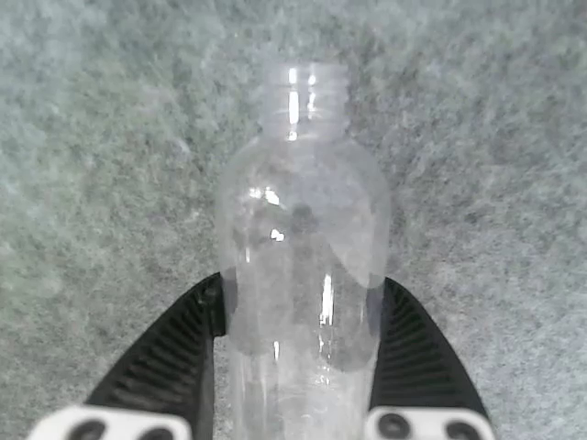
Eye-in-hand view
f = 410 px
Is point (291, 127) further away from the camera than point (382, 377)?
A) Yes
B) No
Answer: A
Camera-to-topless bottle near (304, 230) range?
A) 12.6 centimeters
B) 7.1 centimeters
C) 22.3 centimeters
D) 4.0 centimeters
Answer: A
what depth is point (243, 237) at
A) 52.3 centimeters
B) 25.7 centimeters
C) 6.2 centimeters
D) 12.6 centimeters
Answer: D
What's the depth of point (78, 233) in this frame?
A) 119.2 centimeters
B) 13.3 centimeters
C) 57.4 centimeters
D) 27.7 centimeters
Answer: B
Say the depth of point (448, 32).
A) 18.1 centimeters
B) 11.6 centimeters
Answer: B
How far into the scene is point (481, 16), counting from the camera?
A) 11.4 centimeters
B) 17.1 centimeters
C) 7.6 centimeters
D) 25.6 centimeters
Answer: A
